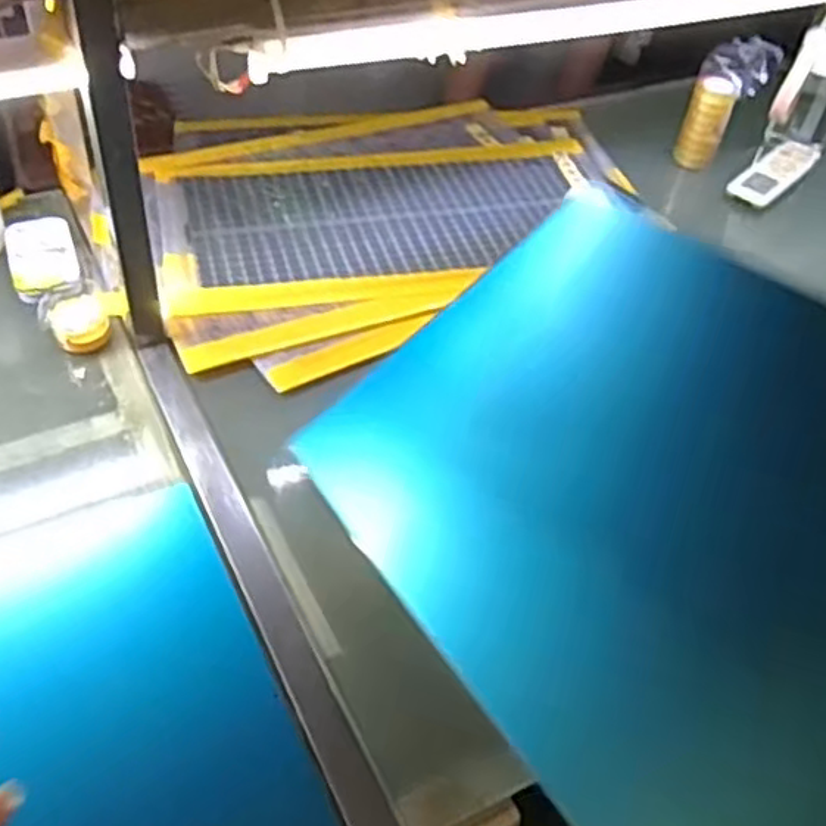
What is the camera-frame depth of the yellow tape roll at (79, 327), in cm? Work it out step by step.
Edge pixels: (47, 323), (111, 323)
Actual span across the view ≈ 6.3 cm
Apparent span = 111 − 47 = 64 px
Focal length ≈ 850 px
Distance from the camera = focal length × actual span / apparent span = 850 × 6.3 / 64 = 83.7 cm
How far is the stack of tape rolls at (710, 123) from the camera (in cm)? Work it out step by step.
Edge pixels: (721, 74), (690, 171)
Actual span across the view ≈ 13.5 cm
Apparent span = √((721 − 690)² + (171 − 74)²) = 102 px
Distance from the camera = focal length × actual span / apparent span = 850 × 13.5 / 102 = 112.5 cm
